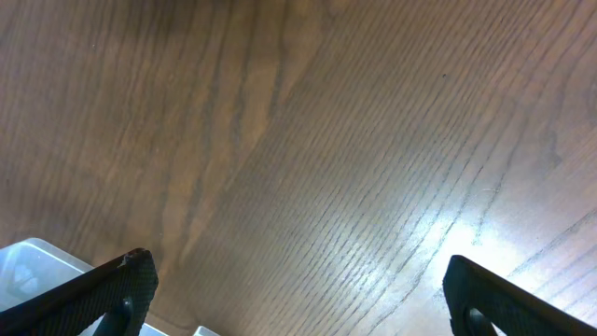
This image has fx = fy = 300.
Q: Find the depth of the spot at 251,208.
A: 0.229 metres
Q: Estimate the distance that separates the spot at 192,255 and the spot at 470,276.
A: 0.214 metres
Q: Which has the lower depth value, the spot at 470,276 or the spot at 181,275?
A: the spot at 470,276
Q: Tell me which of the spot at 319,44 and the spot at 192,255 sits nearer to the lens.
A: the spot at 319,44
